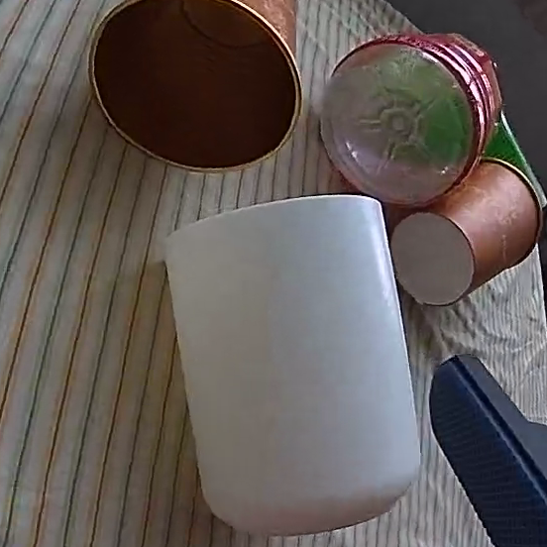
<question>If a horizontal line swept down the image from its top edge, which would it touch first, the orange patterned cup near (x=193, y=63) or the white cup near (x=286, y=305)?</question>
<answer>the orange patterned cup</answer>
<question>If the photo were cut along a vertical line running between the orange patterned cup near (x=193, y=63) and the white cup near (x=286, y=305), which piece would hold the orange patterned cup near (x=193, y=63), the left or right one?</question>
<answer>left</answer>
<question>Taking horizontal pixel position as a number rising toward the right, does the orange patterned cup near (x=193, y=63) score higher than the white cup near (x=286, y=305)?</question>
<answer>no</answer>
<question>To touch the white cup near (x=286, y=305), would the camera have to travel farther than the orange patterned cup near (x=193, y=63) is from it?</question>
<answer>no</answer>
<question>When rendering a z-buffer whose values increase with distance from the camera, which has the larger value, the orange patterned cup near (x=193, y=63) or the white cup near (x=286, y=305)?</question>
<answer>the orange patterned cup</answer>
